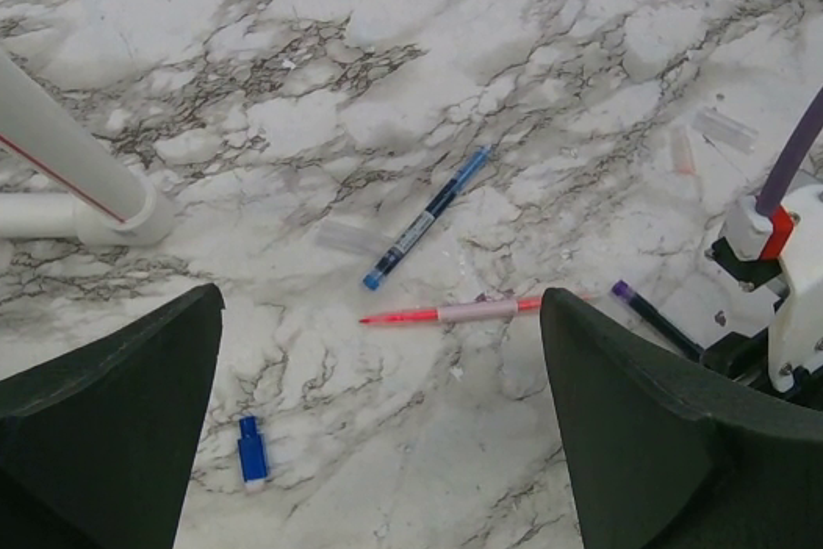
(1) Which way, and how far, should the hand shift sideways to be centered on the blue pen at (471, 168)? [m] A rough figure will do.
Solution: 0.05 m to the right
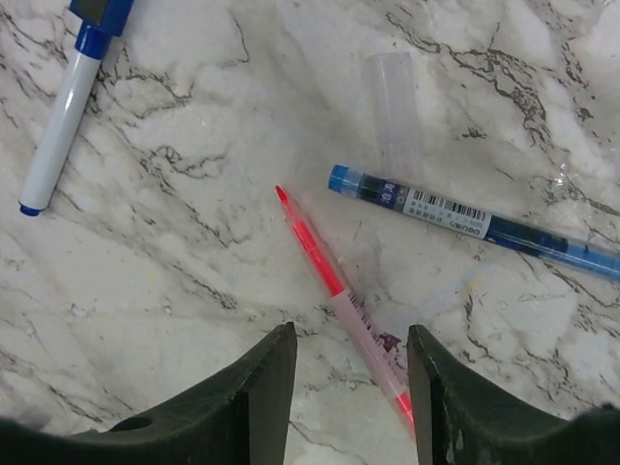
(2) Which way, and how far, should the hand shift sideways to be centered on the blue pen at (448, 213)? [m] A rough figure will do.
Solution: 0.03 m to the right
